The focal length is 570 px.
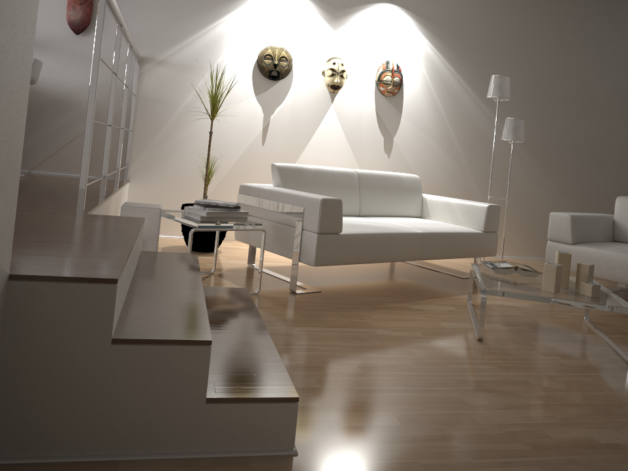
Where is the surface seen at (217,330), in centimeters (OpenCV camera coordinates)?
(-35, 33, 214)

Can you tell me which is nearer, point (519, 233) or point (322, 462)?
point (322, 462)

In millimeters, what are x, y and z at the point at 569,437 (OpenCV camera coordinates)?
(812, 632, 1927)

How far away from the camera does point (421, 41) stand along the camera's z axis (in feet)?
17.0

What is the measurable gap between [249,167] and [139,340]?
11.7ft

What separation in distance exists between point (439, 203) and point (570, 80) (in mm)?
2310

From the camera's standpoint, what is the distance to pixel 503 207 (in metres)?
5.63

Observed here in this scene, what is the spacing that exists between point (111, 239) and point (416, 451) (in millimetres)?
1193

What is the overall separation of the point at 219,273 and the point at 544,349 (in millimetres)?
1953

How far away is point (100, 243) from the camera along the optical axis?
1.93m

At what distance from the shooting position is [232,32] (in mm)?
4771

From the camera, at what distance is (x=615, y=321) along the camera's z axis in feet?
11.5

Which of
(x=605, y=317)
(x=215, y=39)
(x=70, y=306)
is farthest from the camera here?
(x=215, y=39)

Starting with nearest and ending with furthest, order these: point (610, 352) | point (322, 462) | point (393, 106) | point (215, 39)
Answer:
point (322, 462) < point (610, 352) < point (215, 39) < point (393, 106)

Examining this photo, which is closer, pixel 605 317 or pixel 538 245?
pixel 605 317

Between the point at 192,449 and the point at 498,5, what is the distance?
5085 millimetres

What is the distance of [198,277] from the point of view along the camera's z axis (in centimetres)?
225

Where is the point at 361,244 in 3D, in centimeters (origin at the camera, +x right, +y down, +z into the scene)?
(28, 5, 347)

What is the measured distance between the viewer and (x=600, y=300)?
2.83 metres

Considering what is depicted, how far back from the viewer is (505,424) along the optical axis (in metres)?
1.97

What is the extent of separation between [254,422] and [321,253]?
5.65 feet

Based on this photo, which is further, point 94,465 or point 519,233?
point 519,233

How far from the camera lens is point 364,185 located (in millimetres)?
4291
